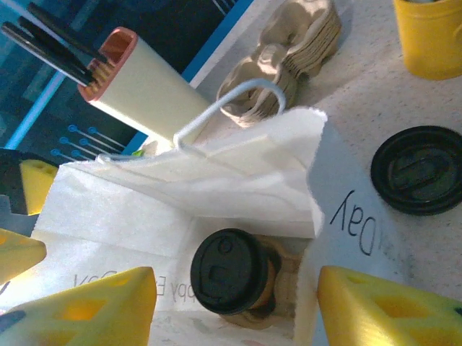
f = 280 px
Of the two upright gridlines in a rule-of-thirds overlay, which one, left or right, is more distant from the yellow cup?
left

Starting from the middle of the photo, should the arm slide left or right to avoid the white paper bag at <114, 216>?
right

